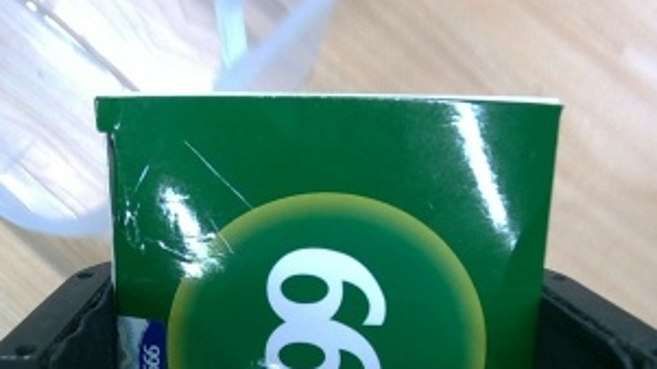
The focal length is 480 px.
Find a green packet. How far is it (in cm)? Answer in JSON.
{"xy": [330, 217], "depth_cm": 7.9}
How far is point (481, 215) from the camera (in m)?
0.078
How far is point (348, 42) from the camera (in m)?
0.288
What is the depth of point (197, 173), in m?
0.079
